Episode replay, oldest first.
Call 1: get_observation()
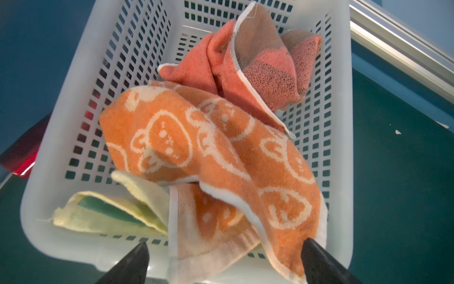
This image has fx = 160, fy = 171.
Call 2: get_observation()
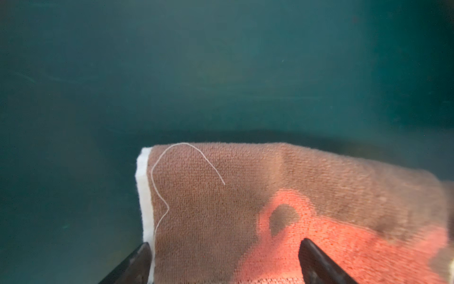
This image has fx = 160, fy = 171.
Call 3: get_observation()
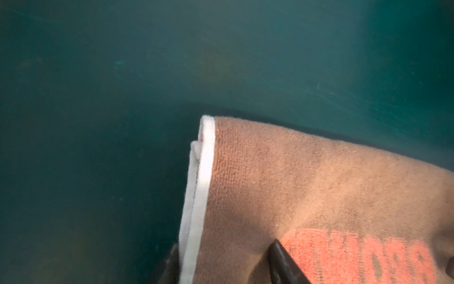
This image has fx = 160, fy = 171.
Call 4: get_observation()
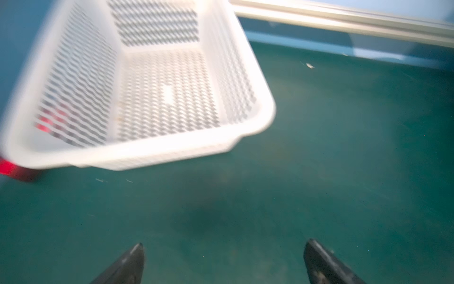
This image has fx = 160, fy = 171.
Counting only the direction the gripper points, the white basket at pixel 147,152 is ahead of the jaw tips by 7.3 centimeters.
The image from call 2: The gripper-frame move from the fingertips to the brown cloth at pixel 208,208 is 0.9 centimeters left, 1.0 centimeters up and 1.5 centimeters forward.
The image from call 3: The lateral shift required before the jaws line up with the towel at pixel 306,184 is 5.2 centimeters right.
